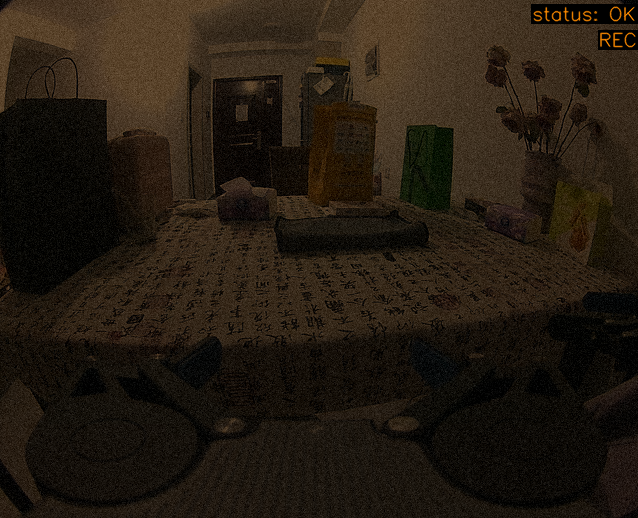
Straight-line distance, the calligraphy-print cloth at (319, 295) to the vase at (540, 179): seventy-four centimetres.
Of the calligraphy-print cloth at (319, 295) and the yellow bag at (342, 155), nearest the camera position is the calligraphy-print cloth.
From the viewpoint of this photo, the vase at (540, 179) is sixty-four centimetres away.
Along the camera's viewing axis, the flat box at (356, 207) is seventy-four centimetres out.
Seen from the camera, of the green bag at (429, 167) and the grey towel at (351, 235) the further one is the green bag.
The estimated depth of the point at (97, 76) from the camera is one hundred seventy-two centimetres.
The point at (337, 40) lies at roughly three hundred thirteen centimetres from the camera.
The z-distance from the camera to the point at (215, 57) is three hundred seventy-nine centimetres.
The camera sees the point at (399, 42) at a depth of one hundred sixty-two centimetres.
